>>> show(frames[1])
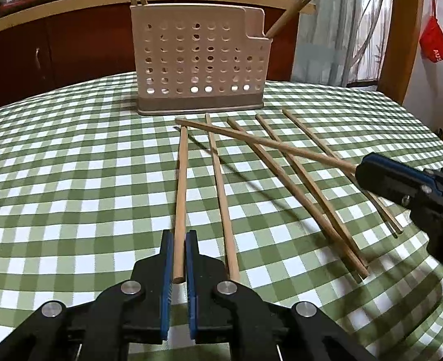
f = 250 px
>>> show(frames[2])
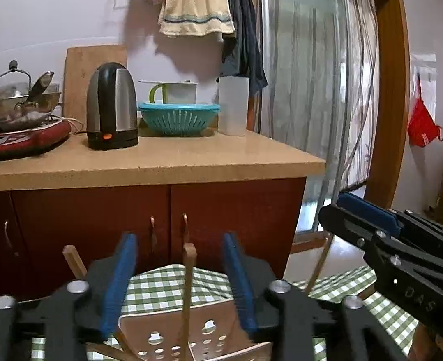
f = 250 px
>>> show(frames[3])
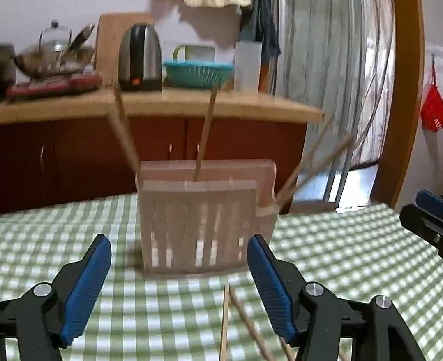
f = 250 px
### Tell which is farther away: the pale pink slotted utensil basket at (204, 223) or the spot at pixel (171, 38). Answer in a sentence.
The spot at pixel (171, 38) is deeper.

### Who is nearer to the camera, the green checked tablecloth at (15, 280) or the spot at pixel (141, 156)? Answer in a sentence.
The green checked tablecloth at (15, 280) sits closer.

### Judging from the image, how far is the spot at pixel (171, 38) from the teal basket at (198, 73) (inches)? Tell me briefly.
Just about 13.4 inches.

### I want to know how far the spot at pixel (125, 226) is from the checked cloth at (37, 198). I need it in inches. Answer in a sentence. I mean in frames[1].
The distance is about 3.8 inches.

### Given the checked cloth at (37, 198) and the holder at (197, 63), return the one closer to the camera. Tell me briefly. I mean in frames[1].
The checked cloth, by the look of it.

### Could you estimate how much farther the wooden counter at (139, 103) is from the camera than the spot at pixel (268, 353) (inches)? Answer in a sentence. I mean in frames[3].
It's 13.6 inches deeper.

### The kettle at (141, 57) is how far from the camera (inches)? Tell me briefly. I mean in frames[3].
Around 26.6 inches.

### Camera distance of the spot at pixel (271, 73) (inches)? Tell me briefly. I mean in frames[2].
55.6 inches or so.

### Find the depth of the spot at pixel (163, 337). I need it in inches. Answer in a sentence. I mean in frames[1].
The camera is 2.6 inches from the spot at pixel (163, 337).

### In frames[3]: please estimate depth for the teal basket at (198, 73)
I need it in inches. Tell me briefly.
Approximately 34.0 inches.

